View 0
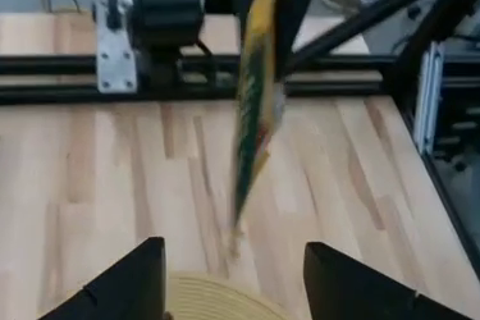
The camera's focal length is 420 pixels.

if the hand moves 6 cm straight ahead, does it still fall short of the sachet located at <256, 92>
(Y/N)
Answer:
N
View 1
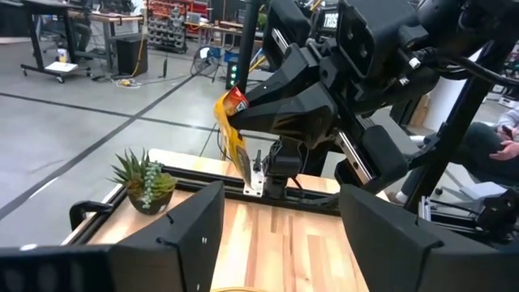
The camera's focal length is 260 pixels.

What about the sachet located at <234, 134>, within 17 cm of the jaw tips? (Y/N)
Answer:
Y
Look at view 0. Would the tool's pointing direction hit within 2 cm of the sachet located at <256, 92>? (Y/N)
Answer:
N
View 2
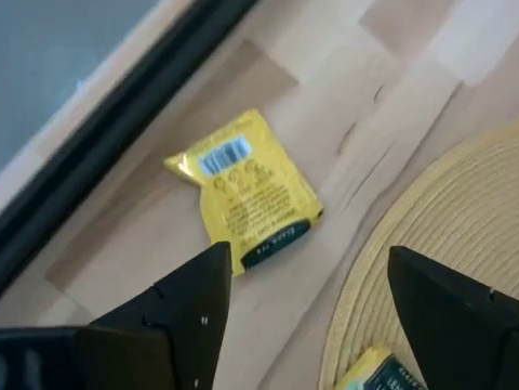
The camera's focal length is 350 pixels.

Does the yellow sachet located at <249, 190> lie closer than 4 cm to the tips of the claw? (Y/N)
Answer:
N
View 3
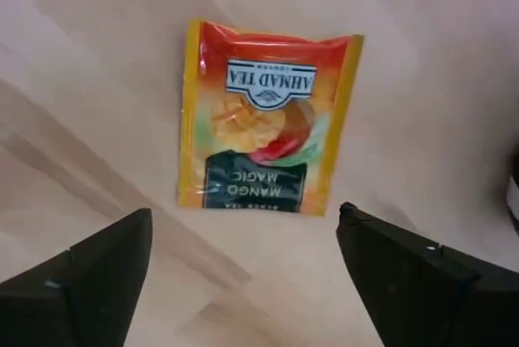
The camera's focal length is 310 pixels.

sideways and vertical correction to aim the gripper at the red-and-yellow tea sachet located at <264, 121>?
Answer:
Shift it 0.6 cm right and 3.0 cm up.
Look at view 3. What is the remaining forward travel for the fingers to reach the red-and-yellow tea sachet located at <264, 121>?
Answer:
Around 2.7 cm to go.
